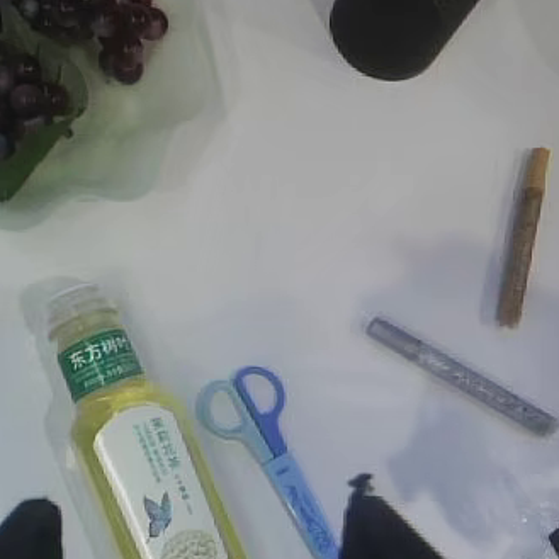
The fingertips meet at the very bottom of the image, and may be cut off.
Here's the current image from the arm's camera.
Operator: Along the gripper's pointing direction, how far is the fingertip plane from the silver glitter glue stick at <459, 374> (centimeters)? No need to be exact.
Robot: approx. 37 cm
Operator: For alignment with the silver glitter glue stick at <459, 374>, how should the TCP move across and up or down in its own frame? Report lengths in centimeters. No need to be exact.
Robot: 16 cm right and 13 cm down
